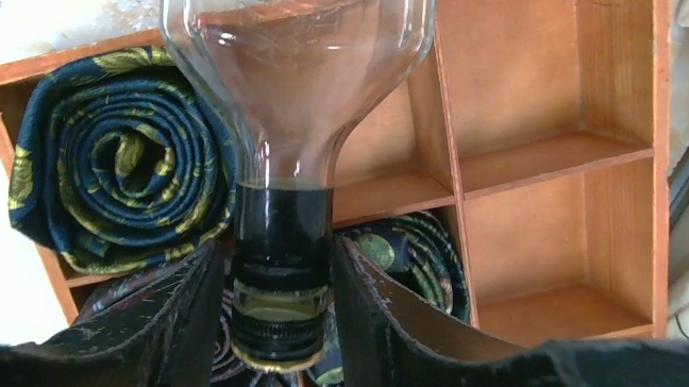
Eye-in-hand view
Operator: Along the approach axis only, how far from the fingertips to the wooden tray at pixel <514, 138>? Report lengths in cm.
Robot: 8.4 centimetres
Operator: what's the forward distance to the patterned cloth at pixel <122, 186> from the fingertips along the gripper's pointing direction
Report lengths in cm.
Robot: 3.7 centimetres
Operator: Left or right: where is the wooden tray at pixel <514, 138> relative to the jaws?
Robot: right
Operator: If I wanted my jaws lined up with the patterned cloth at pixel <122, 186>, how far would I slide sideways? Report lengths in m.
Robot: 0.063 metres left
